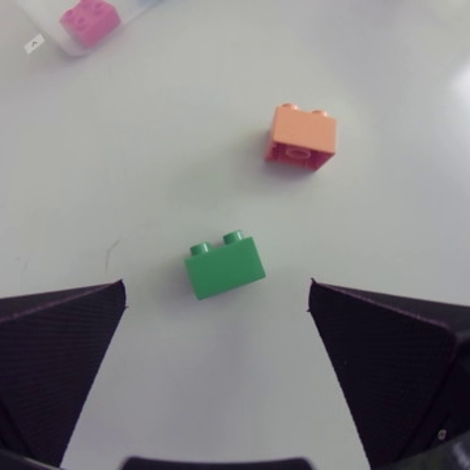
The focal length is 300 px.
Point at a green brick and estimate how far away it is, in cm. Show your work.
Pixel: (227, 265)
Endpoints: (188, 276), (258, 251)
Span in pixels = sqrt((258 - 188)**2 + (276 - 251)**2) = 74 px
Actual span ~ 3.2 cm
Distance = focal length * actual span / span in pixels = 300 * 3.2 / 74 = 13.0 cm
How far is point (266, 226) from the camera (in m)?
0.158
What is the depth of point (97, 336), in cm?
8.4
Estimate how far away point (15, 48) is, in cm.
18.3
